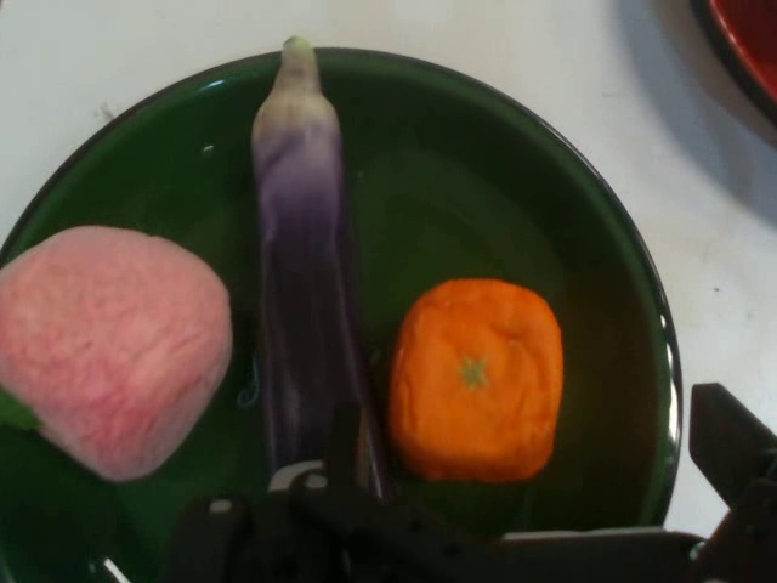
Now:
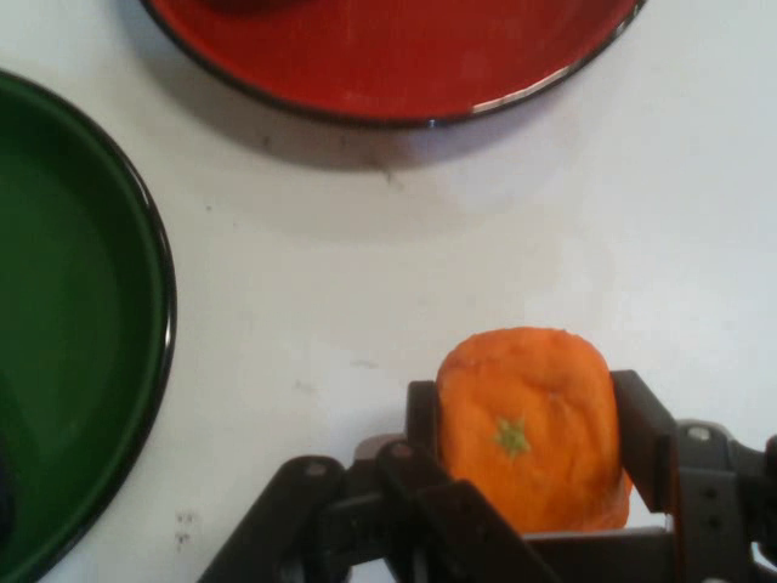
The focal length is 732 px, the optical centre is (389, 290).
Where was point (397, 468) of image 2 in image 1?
on the gripper
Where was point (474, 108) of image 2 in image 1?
out of view
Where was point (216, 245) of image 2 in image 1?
[716, 339]
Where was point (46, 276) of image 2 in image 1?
hidden
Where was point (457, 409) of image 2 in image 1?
moved
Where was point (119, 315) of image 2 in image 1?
[603, 402]
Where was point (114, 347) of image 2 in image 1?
[595, 441]
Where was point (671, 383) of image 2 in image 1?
out of view
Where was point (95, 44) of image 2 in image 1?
[590, 71]
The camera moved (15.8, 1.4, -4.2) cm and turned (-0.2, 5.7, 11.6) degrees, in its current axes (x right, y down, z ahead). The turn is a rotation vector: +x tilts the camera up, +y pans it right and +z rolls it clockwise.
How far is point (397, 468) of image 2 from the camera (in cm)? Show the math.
Same point in image 1: it moves with the camera, so can't triangulate
Depth ~ 12.7 cm
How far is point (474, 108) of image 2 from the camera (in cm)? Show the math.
Same point in image 1: out of view, so can't triangulate
Depth ~ 29.2 cm
